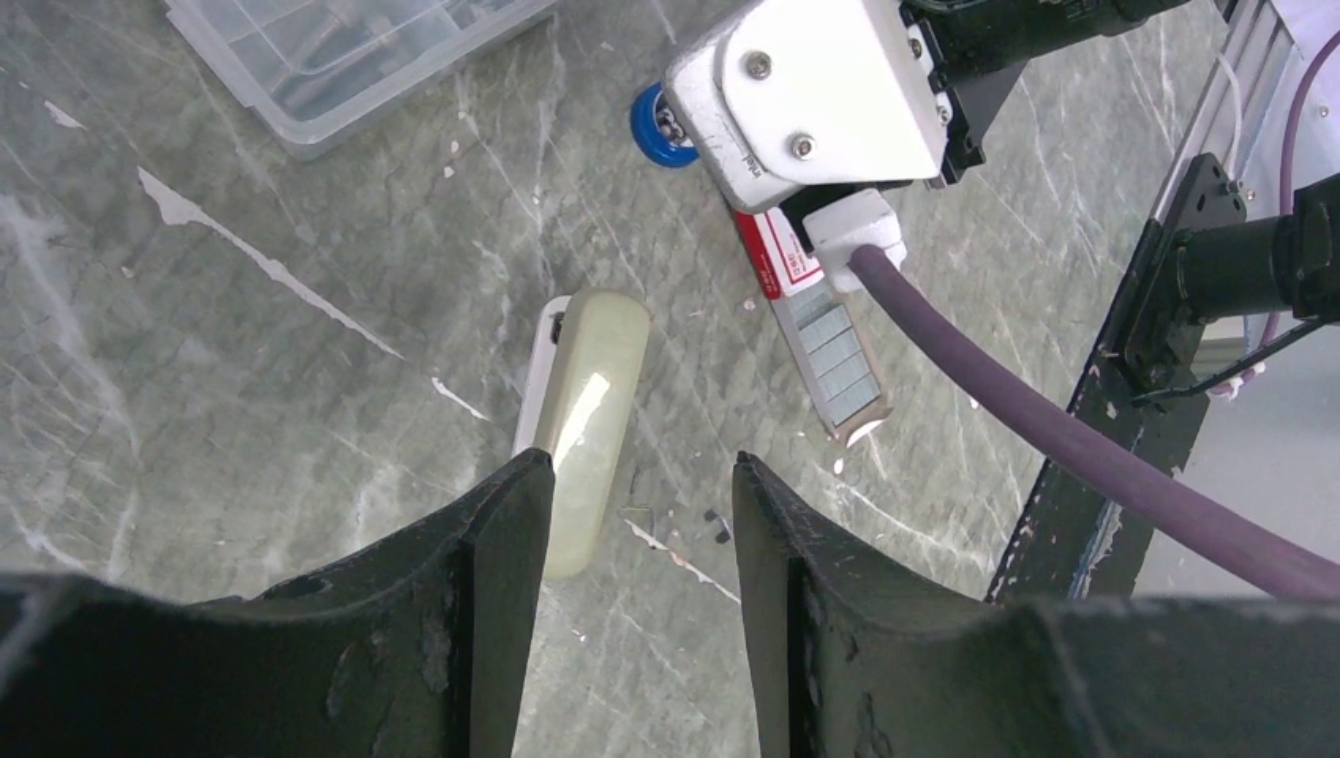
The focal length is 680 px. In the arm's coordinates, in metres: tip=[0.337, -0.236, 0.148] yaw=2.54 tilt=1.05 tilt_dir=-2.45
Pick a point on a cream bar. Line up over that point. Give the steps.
Cream bar: at (593, 417)
Where the gripper would land: (505, 456)
Gap right in the picture: about 0.019 m
Gap up in the picture: about 0.014 m
Picture right, in the arm's axes = (cos(yaw), sin(yaw)) = (cos(2.54), sin(2.54)) = (-0.824, 0.566)
Picture up, in the arm's axes = (-sin(yaw), cos(yaw)) = (-0.566, -0.824)
Move = gap right * picture right + gap up * picture up = 0.019 * (-0.824, 0.566) + 0.014 * (-0.566, -0.824) = (-0.024, -0.001) m
New position = tip + move = (0.337, -0.236) + (-0.024, -0.001) = (0.313, -0.237) m
Distance to move = sqrt((-0.024)^2 + (-0.001)^2) = 0.024 m
Already lined up (within 0.02 m)? 0.024 >= 0.02, so no
